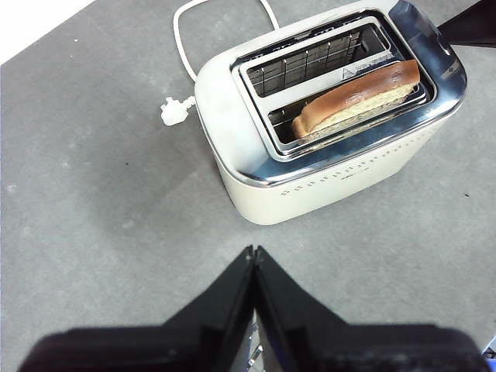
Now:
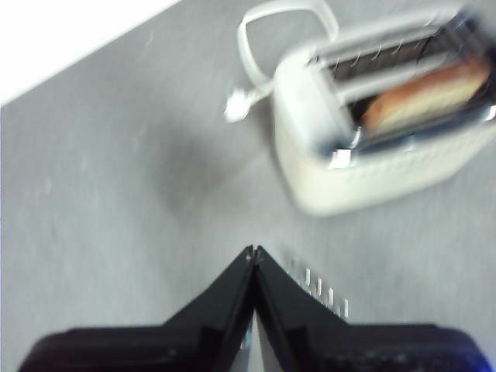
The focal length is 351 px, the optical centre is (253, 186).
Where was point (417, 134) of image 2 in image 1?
[351, 139]
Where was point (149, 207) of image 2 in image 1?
[84, 231]
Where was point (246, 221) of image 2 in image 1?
[191, 237]
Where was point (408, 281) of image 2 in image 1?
[361, 285]
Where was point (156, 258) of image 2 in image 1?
[95, 288]
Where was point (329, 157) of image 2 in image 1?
[259, 174]
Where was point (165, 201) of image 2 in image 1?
[101, 224]
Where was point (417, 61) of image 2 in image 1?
[352, 56]
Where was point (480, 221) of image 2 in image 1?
[430, 215]
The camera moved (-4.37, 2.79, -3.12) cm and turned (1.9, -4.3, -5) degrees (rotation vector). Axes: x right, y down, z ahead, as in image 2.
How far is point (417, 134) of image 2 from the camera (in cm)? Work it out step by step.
Same point in image 1: (351, 139)
Lens distortion: small
Corrected for the turn = (351, 139) rotated by (-1.9, 4.3, 5) degrees = (383, 160)
Parallax in x = 383 − 417 = -34 px
Pixels from centre = 383 − 253 = 130 px
Depth = (focal length × move right − pixels from centre × move ahead) / parallax = (351 × (-4.37) − 130 × (-3.12)) / (-34) = (-1533.87 − (-405.6)) / (-34) = -1128.27 / (-34) = 33.2 cm
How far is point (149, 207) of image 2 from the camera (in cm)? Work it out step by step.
Same point in image 1: (84, 231)
Lens distortion: small
Corrected for the turn = (84, 231) rotated by (-1.9, 4.3, 5) degrees = (111, 228)
Parallax in x = 111 − 149 = -38 px
Pixels from centre = 111 − 253 = -142 px
Depth = (focal length × move right − pixels from centre × move ahead) / parallax = (351 × (-4.37) − (-142) × (-3.12)) / (-38) = (-1533.87 − 443.04) / (-38) = -1976.91 / (-38) = 52.0 cm
